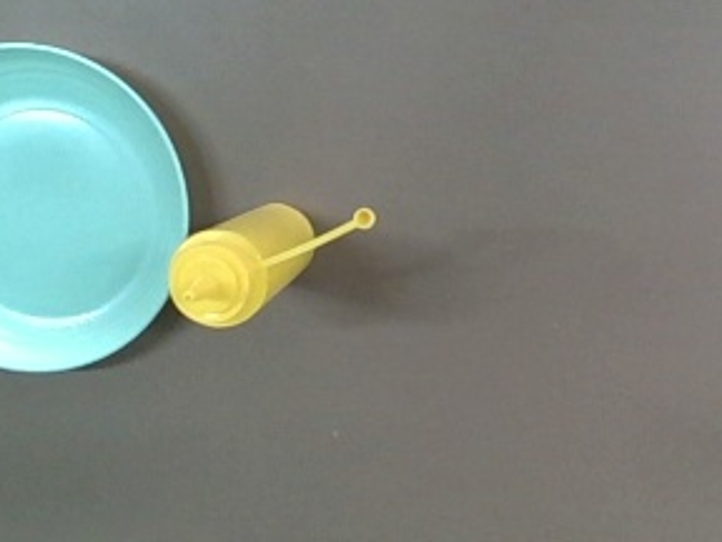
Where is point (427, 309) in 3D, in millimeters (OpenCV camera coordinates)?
(43, 24, 606)

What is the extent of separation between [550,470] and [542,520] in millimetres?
34

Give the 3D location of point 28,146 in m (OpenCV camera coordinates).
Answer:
(-0.202, -0.077, 0.626)

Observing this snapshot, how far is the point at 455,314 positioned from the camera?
60.4 cm

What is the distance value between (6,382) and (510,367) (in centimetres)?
32.3

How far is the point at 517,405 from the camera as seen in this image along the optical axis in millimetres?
608

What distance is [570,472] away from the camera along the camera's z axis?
0.610 m

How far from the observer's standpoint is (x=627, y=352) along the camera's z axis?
59.1 centimetres

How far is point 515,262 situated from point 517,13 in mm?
150

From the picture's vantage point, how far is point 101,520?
2.184ft

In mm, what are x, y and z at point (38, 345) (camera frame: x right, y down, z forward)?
(-196, 45, 635)

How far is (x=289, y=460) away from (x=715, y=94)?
1.153 feet

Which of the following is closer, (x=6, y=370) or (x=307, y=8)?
(x=307, y=8)

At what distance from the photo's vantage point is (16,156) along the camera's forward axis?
62.9 centimetres

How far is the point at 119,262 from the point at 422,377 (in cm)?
20.1

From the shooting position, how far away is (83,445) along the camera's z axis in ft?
2.162

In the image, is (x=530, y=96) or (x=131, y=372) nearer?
(x=530, y=96)

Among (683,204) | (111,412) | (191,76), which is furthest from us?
(111,412)

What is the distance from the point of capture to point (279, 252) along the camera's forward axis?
0.501 metres

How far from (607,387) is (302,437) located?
197mm

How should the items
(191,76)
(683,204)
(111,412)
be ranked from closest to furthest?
(683,204), (191,76), (111,412)

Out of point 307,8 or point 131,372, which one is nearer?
point 307,8

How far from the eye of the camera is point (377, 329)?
2.015 feet
